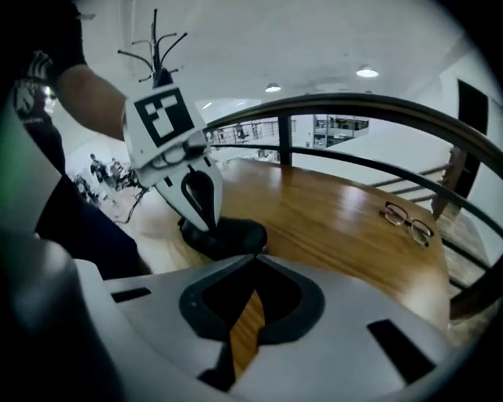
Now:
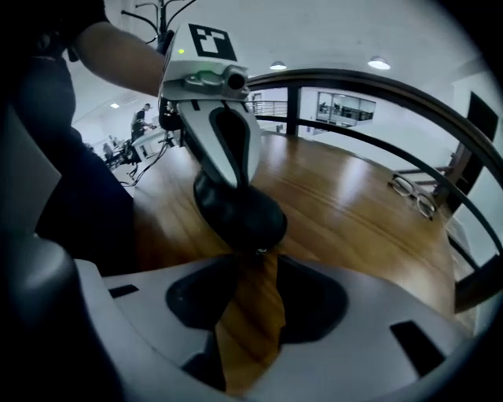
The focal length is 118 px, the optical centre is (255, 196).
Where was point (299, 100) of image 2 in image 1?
[290, 128]
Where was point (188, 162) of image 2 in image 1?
hidden
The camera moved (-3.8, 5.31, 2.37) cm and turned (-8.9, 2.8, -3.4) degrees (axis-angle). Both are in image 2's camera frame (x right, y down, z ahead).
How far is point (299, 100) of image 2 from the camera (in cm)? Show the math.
Match in image 1: (290, 128)
Lens distortion: too large to triangulate
Depth by eye ≈ 44.6 cm
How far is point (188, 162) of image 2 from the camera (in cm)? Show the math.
Match in image 1: hidden, so can't triangulate
Depth by eye ≈ 34.0 cm
